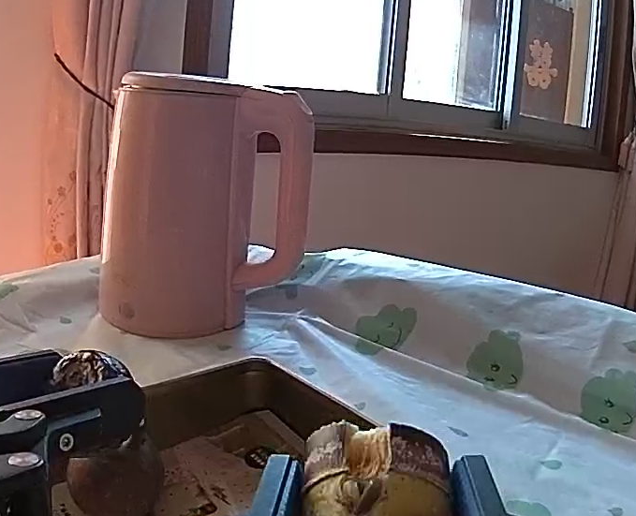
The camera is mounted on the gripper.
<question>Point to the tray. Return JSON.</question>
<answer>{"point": [215, 400]}</answer>
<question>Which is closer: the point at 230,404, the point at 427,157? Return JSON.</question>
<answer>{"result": "point at 230,404"}</answer>
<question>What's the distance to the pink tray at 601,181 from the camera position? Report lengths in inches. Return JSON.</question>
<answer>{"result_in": null}</answer>
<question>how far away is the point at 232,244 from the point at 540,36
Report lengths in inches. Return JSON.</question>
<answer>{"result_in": 71.5}</answer>
